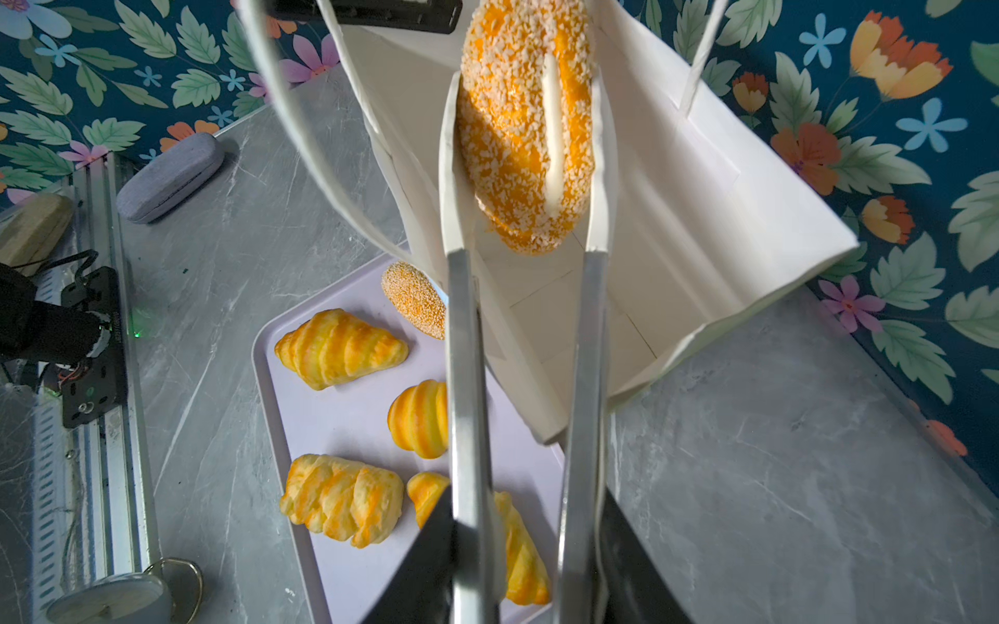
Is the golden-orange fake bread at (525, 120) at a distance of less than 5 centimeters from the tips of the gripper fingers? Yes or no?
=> No
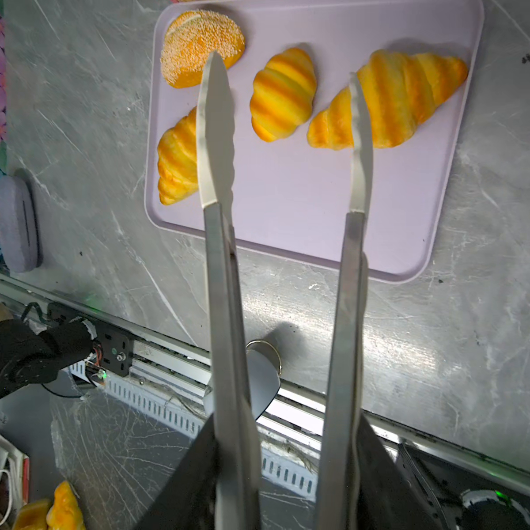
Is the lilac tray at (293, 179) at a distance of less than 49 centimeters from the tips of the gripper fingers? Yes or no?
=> Yes
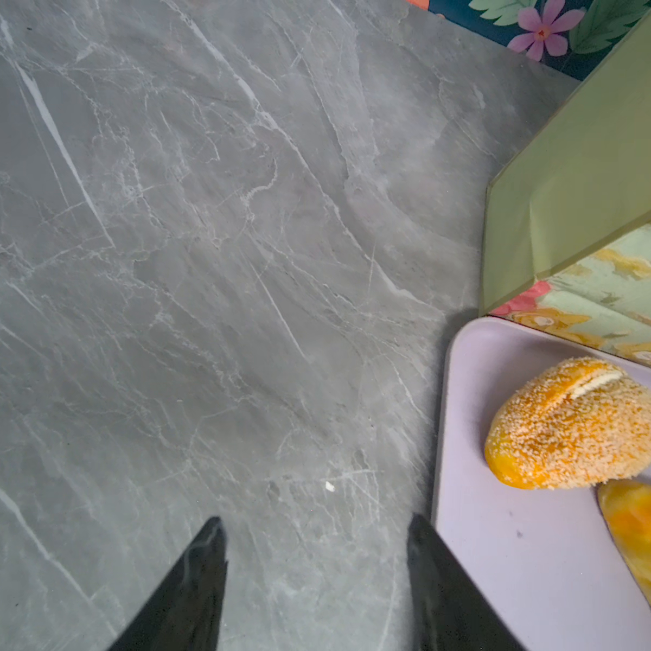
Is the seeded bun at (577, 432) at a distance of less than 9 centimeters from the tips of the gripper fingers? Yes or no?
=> No
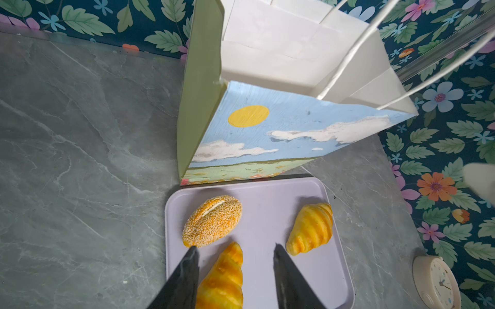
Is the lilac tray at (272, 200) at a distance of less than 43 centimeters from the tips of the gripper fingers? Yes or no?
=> Yes
